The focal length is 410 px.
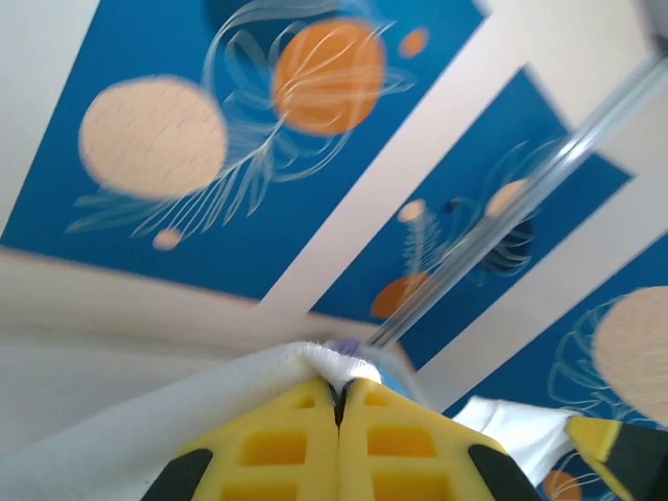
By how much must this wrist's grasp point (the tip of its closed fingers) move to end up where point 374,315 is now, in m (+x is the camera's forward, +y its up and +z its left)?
(0.910, -0.126, -0.095)

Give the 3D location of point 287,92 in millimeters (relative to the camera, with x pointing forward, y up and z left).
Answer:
(541, 208, 62)

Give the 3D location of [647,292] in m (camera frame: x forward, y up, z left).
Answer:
(0.705, -0.075, -0.544)

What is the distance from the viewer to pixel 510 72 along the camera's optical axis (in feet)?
2.190

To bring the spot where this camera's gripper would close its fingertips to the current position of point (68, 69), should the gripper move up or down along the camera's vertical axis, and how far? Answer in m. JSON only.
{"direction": "up", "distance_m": 0.225}

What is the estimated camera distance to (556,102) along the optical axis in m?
0.757

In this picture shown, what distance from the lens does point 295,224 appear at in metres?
0.704

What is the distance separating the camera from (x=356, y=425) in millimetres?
70

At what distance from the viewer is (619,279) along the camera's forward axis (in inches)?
29.14

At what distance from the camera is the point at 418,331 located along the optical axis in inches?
40.08

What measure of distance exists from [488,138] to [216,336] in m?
0.645

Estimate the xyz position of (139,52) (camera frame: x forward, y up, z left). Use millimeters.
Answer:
(444, 215, 213)

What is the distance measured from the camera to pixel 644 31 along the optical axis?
2.403 ft

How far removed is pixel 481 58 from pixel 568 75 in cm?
21.5

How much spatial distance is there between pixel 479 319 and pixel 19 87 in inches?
34.54

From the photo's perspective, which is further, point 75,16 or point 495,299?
point 495,299

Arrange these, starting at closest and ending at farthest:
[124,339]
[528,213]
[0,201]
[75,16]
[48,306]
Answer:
[75,16] < [0,201] < [48,306] < [124,339] < [528,213]

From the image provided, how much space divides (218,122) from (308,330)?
53.7 centimetres

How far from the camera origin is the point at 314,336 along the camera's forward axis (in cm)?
95.7

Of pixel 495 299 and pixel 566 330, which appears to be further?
pixel 495 299

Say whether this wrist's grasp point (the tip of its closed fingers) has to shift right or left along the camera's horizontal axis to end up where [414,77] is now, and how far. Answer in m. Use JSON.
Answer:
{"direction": "right", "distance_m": 0.117}

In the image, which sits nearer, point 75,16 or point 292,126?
point 75,16

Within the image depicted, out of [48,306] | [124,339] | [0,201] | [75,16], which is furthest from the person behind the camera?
[124,339]

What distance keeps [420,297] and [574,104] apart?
1.712ft

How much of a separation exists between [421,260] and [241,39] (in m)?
0.604

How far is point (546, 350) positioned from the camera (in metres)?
0.801

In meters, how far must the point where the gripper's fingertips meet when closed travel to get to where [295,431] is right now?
0.024
